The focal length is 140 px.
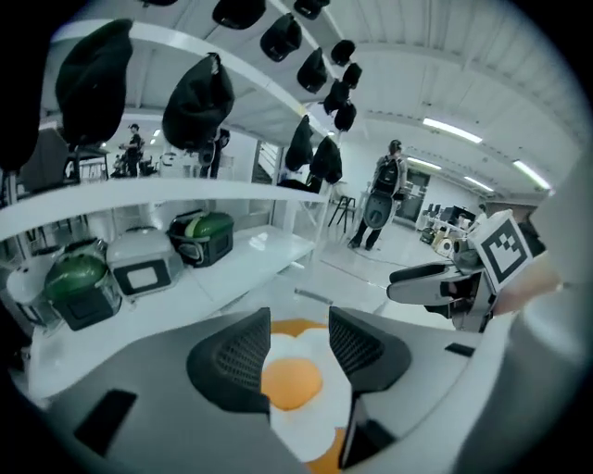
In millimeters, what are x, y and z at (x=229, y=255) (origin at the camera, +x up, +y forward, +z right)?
(-105, 833, -445)

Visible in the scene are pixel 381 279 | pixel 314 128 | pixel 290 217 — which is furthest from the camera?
pixel 290 217

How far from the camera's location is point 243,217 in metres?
1.212

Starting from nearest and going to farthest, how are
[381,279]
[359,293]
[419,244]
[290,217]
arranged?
[359,293]
[381,279]
[290,217]
[419,244]

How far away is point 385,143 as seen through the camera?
350.4 centimetres

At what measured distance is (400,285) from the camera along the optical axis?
15.8 cm

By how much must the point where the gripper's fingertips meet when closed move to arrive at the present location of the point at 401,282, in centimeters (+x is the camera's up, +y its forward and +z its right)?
(-0.7, 5.1, 13.1)

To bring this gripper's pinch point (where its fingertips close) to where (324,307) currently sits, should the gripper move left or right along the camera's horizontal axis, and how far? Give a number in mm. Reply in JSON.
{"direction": "right", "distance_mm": 95}

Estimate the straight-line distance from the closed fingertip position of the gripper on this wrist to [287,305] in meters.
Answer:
0.477

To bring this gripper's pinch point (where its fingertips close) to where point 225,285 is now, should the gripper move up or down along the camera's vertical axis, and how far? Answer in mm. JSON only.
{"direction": "down", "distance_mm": 170}

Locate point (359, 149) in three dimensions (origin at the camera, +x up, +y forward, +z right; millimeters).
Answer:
(2944, 3942, 1965)

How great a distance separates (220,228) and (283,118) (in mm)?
686

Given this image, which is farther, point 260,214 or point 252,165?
point 252,165

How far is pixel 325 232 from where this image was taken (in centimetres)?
223.8

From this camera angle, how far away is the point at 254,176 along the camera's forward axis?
124.85 inches

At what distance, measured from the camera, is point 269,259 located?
896mm

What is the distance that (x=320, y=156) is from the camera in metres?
0.756

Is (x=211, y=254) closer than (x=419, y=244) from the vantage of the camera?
Yes

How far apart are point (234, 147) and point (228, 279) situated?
3370 millimetres

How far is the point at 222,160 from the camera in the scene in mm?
2498

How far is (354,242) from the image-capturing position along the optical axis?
1.905m

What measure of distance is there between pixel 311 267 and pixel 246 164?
3.029 metres

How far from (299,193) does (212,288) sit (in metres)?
0.661

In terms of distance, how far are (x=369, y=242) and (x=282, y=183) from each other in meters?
1.495

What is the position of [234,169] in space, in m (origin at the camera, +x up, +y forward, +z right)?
(1.630, 2.939, -1.519)

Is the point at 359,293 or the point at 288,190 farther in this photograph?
the point at 359,293

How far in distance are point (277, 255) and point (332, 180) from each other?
711 millimetres
